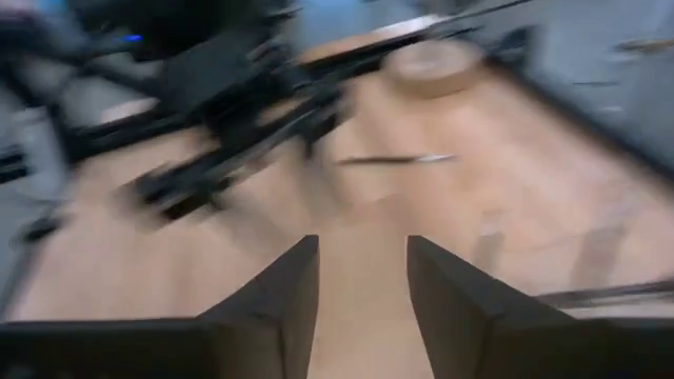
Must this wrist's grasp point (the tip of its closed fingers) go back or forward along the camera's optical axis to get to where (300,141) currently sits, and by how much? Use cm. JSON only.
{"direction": "forward", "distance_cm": 15.1}

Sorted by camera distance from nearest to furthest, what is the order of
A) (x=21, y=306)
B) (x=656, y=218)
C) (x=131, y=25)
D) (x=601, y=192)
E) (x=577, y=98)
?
(x=131, y=25) → (x=656, y=218) → (x=601, y=192) → (x=21, y=306) → (x=577, y=98)

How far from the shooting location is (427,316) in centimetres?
8.9

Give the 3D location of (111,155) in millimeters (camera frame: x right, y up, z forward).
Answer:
(-395, 64, 600)

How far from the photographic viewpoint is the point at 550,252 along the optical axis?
0.325 metres

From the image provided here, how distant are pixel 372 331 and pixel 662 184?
13.38 inches

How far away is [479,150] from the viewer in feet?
1.447

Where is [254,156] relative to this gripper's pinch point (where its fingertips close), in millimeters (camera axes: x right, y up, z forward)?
(-70, 45, 147)

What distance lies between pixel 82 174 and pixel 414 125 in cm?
55.3

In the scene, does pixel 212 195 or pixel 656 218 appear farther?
pixel 656 218

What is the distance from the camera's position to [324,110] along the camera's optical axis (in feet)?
0.867

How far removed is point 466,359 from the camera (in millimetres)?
69

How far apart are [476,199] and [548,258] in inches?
3.70

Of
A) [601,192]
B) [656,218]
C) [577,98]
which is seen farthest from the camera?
[577,98]

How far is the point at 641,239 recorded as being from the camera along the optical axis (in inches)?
12.51

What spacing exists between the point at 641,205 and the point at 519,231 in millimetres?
124

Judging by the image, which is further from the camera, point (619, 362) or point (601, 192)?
point (601, 192)

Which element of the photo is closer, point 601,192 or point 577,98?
point 601,192

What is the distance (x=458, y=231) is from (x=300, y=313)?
1.057 feet

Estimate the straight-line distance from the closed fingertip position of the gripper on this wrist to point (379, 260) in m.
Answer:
0.253

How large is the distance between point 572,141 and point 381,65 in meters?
0.347

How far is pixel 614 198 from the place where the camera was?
354mm

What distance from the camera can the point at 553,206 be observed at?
14.19 inches

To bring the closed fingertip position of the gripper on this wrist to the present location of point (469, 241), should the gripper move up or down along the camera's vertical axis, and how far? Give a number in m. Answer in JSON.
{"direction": "down", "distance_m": 0.033}

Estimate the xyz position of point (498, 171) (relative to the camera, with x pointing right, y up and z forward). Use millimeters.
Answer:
(198, 25, 409)

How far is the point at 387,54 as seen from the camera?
637mm

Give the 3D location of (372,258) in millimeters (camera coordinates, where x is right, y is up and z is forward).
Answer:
(40, -70, 357)
